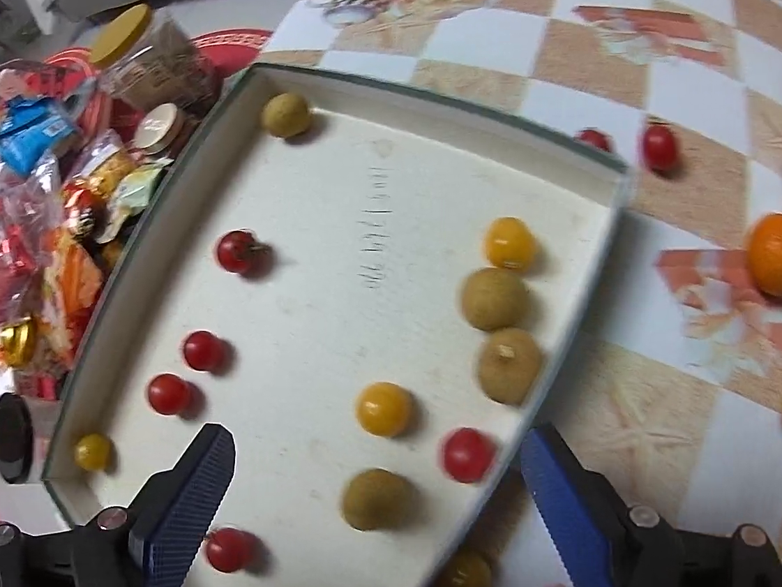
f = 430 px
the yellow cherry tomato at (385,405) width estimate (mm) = 22
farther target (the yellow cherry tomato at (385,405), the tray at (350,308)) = tray
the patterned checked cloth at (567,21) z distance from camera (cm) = 20
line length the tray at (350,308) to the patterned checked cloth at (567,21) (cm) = 22
